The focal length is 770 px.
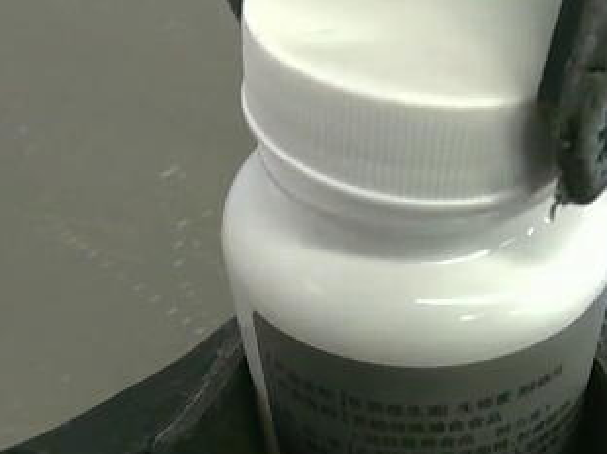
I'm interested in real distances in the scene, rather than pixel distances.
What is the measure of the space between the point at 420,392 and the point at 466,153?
29 mm

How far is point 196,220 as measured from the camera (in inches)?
22.09

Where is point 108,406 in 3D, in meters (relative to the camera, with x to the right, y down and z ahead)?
(-0.023, 0.022, 0.097)

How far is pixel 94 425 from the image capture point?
0.295 feet

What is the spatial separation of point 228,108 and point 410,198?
566mm

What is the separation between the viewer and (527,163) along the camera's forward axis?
0.232 ft

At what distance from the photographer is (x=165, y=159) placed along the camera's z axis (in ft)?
1.956

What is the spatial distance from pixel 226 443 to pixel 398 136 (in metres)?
0.052

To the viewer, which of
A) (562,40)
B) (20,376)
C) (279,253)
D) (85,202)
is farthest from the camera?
(85,202)

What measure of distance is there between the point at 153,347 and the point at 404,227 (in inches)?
17.51

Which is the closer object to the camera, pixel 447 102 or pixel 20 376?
pixel 447 102

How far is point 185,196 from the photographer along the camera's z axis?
574mm

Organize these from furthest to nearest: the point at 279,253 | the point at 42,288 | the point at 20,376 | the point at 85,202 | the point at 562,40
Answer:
the point at 85,202 → the point at 42,288 → the point at 20,376 → the point at 279,253 → the point at 562,40

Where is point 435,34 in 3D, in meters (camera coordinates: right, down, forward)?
(0.013, -0.019, 0.074)

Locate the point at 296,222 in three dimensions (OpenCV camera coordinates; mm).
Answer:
(-1, -1, 83)

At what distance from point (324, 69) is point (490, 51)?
0.053 ft

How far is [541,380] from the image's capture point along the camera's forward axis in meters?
0.087

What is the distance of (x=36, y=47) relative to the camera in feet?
2.215

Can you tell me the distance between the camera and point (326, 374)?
0.286ft

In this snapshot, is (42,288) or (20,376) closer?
(20,376)

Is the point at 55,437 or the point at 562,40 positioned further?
the point at 55,437

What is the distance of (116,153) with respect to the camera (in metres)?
0.601
